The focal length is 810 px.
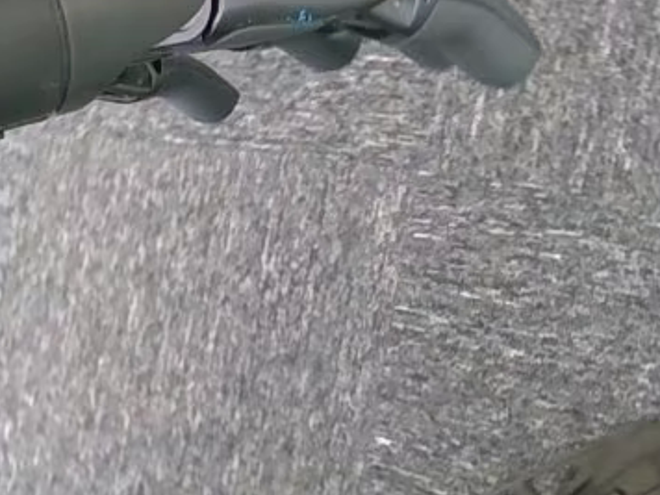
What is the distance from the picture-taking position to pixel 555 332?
0.547 m

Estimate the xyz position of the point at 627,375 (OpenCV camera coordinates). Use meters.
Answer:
(0.195, 0.084, 0.525)

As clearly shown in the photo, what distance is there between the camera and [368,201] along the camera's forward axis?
0.615 meters

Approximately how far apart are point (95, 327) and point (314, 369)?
225 millimetres

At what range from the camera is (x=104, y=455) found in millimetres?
708

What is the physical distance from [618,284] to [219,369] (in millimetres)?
320

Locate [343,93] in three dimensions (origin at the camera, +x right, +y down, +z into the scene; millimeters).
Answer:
(11, -120, 629)

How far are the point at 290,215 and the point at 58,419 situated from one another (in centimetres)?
30.0

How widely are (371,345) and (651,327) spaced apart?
19.7 centimetres

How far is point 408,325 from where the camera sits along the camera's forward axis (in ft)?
1.945

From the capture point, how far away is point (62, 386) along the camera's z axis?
2.415ft

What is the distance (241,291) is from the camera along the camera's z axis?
25.91 inches

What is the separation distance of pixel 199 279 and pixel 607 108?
347 mm

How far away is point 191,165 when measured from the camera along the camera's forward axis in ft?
2.263

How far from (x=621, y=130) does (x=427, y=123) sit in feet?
0.450

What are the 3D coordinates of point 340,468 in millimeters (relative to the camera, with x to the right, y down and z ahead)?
(8, 168, 608)

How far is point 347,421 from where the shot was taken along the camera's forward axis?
0.609m

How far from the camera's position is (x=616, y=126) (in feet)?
1.766
